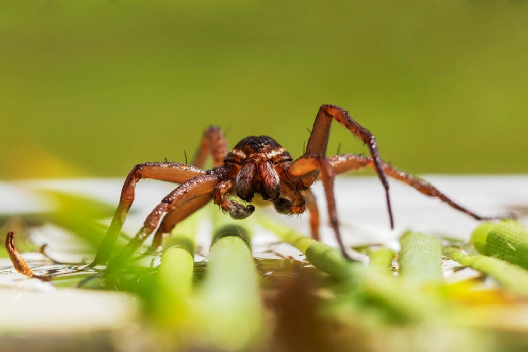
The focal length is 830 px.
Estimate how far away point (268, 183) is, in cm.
9.2
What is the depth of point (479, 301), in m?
0.072
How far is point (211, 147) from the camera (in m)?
0.115
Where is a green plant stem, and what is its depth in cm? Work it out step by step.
Position in the image: (360, 278)
Edge pixels: (259, 222), (432, 315)
Size in pixels = √((432 − 259)² + (315 − 222)²) = 196 px
Actual size ≈ 1.7 cm
Depth = focal length × actual size / size in pixels = 830 × 1.7 / 196 = 7.2 cm
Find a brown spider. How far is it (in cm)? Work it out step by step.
Position in the image: (256, 177)
Edge pixels: (119, 202), (490, 218)
Size in pixels = √((490 − 119)² + (218 − 202)²) = 371 px
Actual size ≈ 4.2 cm
Depth = focal length × actual size / size in pixels = 830 × 4.2 / 371 = 9.4 cm
